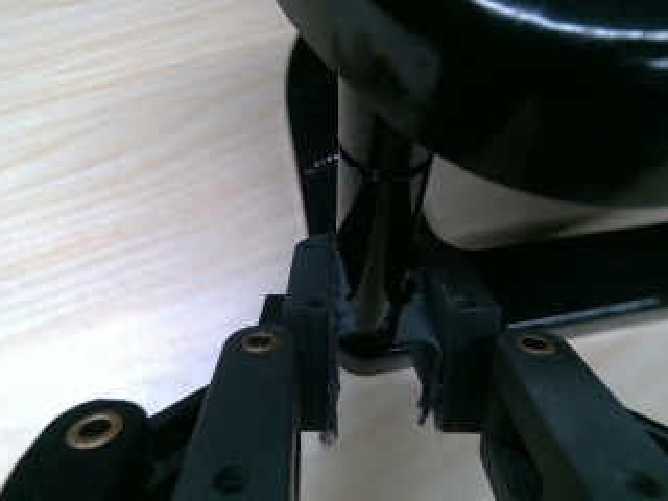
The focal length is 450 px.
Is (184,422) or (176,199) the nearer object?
(184,422)

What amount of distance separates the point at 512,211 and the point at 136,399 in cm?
13.8

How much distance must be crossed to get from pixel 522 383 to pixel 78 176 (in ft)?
0.58

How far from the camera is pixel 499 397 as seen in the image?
7.3 centimetres

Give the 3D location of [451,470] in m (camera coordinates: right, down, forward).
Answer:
(0.031, 0.058, 0.118)

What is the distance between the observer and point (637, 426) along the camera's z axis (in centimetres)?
5.5

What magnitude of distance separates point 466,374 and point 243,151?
13.4 centimetres

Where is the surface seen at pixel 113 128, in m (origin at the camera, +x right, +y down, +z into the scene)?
(-0.093, -0.052, 0.190)

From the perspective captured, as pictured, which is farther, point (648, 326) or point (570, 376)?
point (648, 326)

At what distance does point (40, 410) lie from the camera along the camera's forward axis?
0.13 meters

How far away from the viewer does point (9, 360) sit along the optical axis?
13.5 cm

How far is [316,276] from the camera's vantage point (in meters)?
0.09

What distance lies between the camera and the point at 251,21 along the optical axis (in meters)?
0.23

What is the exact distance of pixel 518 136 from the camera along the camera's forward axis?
50 mm

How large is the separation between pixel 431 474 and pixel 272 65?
18.2 cm

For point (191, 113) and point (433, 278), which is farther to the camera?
point (191, 113)

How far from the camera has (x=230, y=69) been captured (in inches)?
8.33
